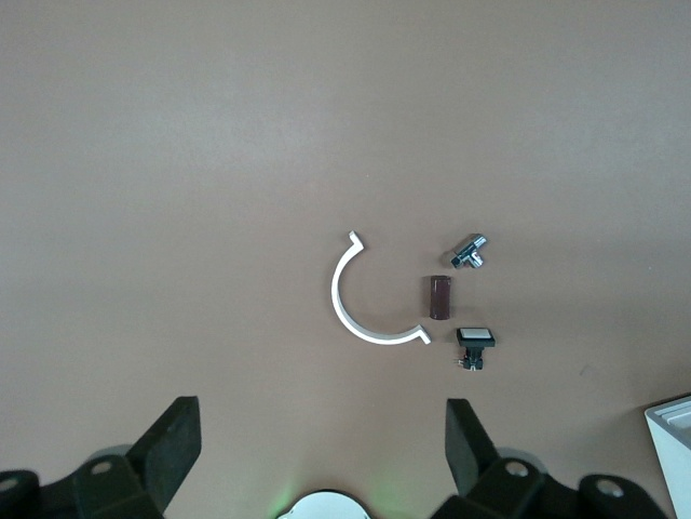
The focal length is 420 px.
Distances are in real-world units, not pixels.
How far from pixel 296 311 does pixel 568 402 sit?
1.472 ft

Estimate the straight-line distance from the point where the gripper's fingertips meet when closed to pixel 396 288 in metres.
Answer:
0.475

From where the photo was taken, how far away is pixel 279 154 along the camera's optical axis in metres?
0.604

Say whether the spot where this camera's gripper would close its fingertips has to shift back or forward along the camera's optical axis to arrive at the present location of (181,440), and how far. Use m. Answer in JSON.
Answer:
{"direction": "back", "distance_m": 0.029}

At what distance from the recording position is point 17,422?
72.3 centimetres

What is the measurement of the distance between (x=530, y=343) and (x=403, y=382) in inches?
8.02

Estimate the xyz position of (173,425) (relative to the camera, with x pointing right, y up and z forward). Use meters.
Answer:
(-0.054, -0.050, 0.128)

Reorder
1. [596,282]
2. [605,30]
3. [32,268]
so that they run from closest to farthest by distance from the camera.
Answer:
1. [605,30]
2. [596,282]
3. [32,268]

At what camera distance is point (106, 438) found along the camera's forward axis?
2.358 feet

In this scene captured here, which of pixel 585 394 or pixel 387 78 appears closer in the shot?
pixel 387 78

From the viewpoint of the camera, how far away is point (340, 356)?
65.9 cm

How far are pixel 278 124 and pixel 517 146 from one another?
0.338m

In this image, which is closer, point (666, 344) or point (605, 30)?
point (605, 30)

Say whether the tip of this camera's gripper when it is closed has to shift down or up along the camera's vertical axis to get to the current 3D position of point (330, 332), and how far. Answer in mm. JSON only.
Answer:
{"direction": "down", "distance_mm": 44}

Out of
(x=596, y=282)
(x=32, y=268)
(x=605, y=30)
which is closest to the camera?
(x=605, y=30)

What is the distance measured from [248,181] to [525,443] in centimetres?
59.8

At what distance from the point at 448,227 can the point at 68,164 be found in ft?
1.895

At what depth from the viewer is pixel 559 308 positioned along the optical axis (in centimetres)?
62.2

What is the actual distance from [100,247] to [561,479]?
82.7 centimetres

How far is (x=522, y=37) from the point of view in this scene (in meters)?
0.553

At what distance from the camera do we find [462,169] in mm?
591

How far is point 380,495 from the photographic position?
70.4 cm

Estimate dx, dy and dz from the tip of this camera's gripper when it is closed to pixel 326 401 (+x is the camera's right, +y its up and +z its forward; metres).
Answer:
(-0.026, -0.160, 0.512)

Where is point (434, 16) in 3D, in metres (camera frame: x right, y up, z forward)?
(0.115, 0.331, 0.555)

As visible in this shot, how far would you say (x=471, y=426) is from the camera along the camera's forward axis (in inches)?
5.06

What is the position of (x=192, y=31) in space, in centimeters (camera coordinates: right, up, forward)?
(-21.8, 32.4, 57.9)

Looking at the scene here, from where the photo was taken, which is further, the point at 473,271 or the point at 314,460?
the point at 314,460
